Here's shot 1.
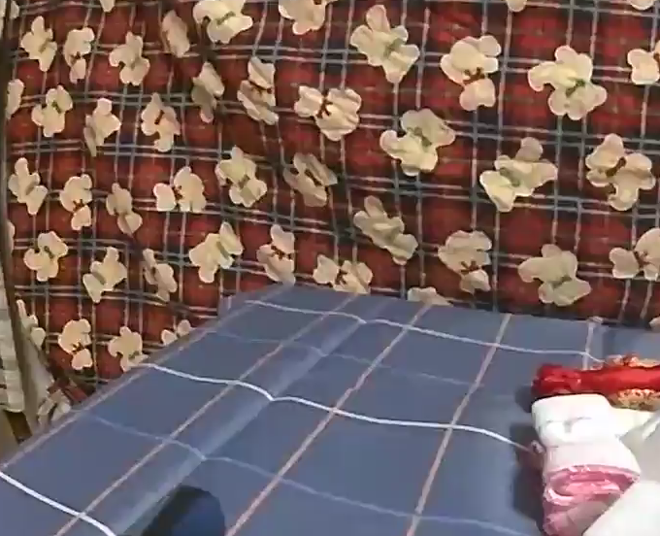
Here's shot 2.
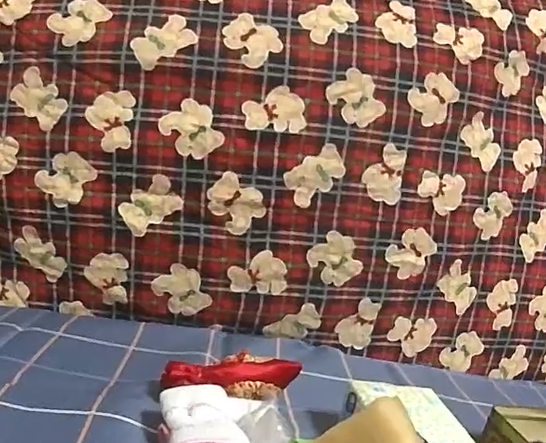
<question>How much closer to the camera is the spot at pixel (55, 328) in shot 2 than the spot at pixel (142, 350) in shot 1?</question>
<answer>12.2 in</answer>
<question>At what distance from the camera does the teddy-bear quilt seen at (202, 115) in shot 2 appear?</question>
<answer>22.6 in</answer>
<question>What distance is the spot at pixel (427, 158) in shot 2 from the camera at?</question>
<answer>24.9 in</answer>
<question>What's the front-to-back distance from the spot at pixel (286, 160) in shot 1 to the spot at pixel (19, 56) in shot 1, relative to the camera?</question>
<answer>4.2 in</answer>
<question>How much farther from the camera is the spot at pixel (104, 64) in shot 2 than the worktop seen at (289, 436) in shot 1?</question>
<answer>6.0 in</answer>
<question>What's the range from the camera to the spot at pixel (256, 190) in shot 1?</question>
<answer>28.6 in</answer>
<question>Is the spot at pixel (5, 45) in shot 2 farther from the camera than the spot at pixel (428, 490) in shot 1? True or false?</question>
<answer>true</answer>
